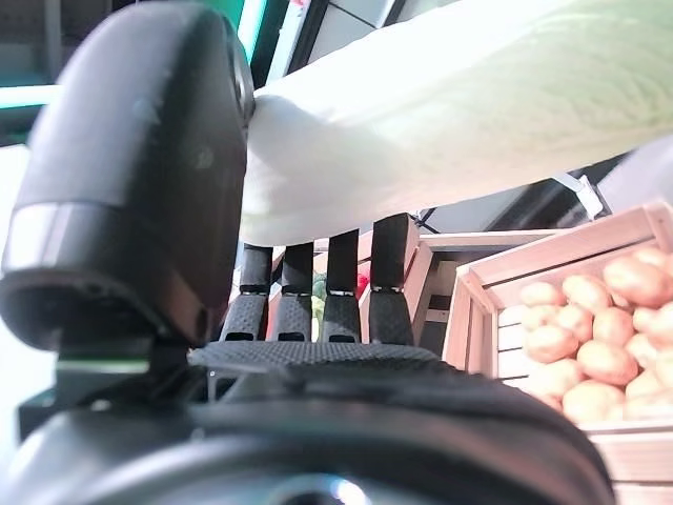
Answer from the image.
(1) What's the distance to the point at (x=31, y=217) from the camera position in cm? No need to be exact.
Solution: 5 cm.
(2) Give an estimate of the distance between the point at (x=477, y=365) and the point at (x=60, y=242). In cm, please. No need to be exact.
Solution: 64 cm.
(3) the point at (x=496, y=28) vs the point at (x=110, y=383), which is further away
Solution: The point at (x=496, y=28).
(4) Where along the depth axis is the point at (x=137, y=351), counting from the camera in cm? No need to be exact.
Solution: 6 cm.
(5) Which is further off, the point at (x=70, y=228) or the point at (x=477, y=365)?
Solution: The point at (x=477, y=365).
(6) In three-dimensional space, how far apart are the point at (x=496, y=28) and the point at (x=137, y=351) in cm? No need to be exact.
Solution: 13 cm.
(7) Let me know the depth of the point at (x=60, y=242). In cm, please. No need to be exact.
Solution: 5 cm.
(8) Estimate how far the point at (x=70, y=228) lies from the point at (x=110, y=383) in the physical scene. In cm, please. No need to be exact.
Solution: 3 cm.
